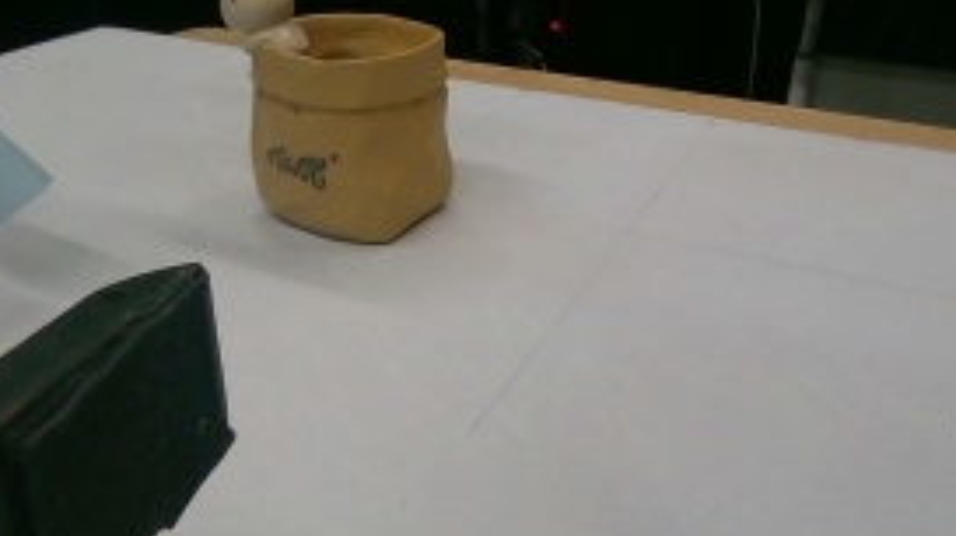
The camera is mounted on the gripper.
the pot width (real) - 7.7 cm.
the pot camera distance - 28.6 cm.
